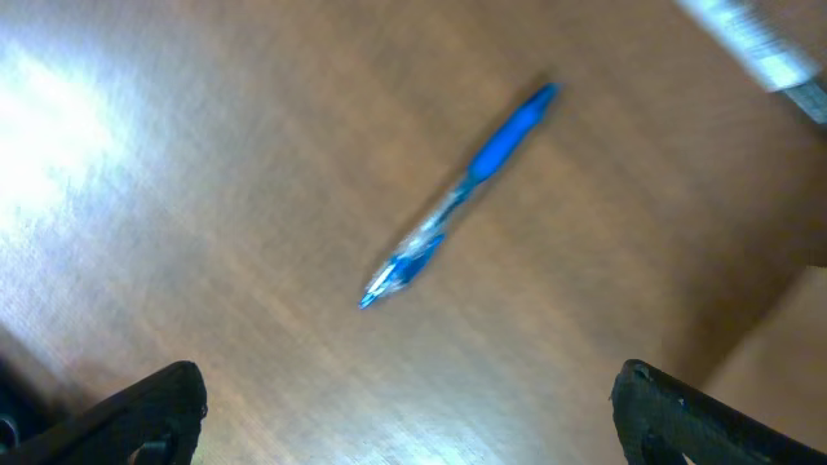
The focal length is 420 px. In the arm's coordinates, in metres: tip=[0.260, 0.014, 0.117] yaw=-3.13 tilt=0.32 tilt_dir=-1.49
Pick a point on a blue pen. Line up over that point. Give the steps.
Blue pen: at (415, 251)
Where the gripper would land: (417, 265)
Offset right in the image ≈ -0.001 m
Offset up in the image ≈ 0.007 m
Image right, in the arm's axes = (cos(yaw), sin(yaw)) = (cos(-3.13), sin(-3.13)) = (-1.000, -0.012)
Image up, in the arm's axes = (-sin(yaw), cos(yaw)) = (0.012, -1.000)
Move = offset right * image right + offset up * image up = -0.001 * (-1.000, -0.012) + 0.007 * (0.012, -1.000) = (0.001, -0.007) m
Target = tip + move = (0.260, 0.014) + (0.001, -0.007) = (0.261, 0.007) m
Length of the move = sqrt(0.001^2 + (-0.007)^2) = 0.007 m
Lined up before the move (within 0.02 m)? 0.007 < 0.02, so yes
